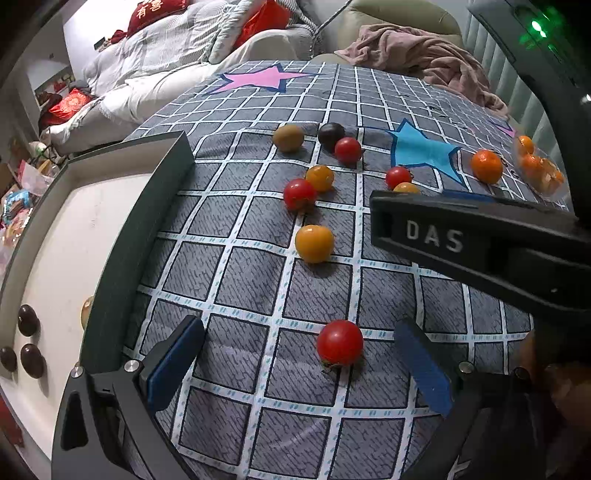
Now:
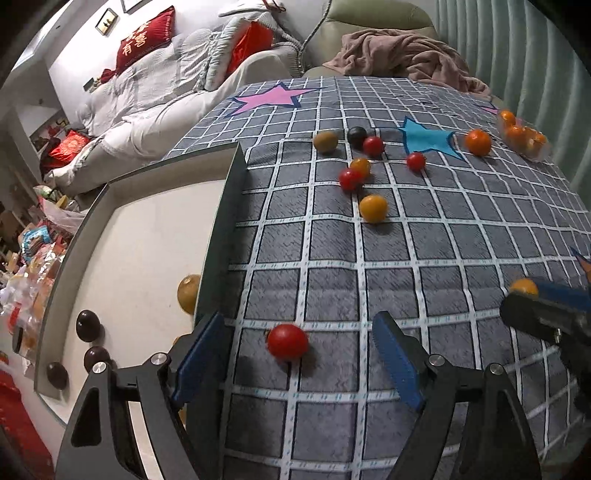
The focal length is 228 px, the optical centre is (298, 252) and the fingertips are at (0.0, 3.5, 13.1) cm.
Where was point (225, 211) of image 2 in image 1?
[140, 219]
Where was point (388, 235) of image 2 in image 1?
[328, 282]
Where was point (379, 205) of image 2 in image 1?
[319, 240]
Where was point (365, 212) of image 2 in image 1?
[300, 247]
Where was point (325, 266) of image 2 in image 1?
[229, 315]
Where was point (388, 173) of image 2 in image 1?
[357, 189]
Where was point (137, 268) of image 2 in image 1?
[70, 266]
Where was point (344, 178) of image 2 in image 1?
[289, 192]
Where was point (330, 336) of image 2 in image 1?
[218, 401]
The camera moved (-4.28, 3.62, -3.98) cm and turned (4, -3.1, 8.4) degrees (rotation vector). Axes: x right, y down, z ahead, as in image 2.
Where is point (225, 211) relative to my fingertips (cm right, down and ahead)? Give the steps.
Match in image 1: (140, 219)
Lens distortion: too large to triangulate
Estimated depth ≈ 16.7 cm
Right of the camera ≈ -5.6 cm
Down from the camera ≈ -3.2 cm
From the fingertips = (right, down, depth) - fingertips = (-5.6, -3.2, 16.7) - (0.0, 3.5, 13.1) = (-5.6, -6.7, 3.6) cm
Between the fingers? no
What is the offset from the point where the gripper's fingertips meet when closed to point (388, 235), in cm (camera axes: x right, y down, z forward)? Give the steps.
Match in image 1: (328, 282)
Lens distortion: small
Corrected for the turn = (328, 282) rotated by (-4, 3.1, -8.4) degrees = (346, 293)
Disparity in y = 293 - 235 = 58 px
Pixels from centre = 293 - 252 = 41 px
Depth = (focal length * move down - pixels from centre * move ahead) / disparity = (228 * 3.62 - 41 * (-3.98)) / 58 = (825.36 - (-163.18)) / 58 = 988.54 / 58 = 17.0 cm
Right of the camera ≈ 7.2 cm
Down from the camera ≈ -1.3 cm
From the fingertips = (right, down, depth) - fingertips = (7.2, -1.3, 17.0) - (0.0, 3.5, 13.1) = (7.2, -4.8, 3.9) cm
Between the fingers? no
